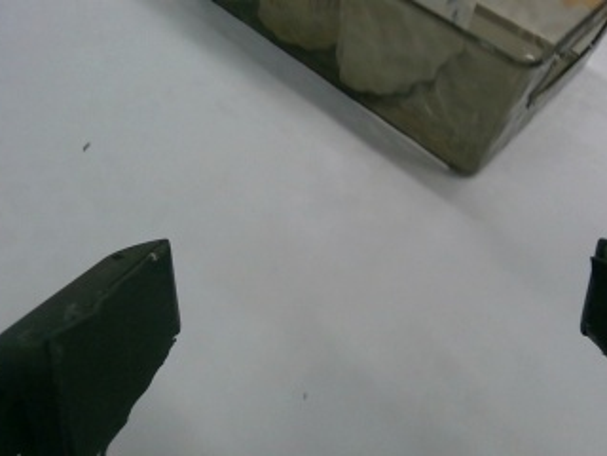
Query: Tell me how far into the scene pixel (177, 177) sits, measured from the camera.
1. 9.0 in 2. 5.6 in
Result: 1. 9.0 in
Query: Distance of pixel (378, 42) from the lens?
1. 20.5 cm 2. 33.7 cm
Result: 1. 20.5 cm
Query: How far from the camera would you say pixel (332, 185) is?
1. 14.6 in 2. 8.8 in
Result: 2. 8.8 in
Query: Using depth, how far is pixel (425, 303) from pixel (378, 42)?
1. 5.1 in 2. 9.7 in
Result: 1. 5.1 in
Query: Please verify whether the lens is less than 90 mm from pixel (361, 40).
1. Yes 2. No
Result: 2. No
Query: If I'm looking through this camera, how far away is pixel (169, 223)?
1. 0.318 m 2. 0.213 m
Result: 2. 0.213 m
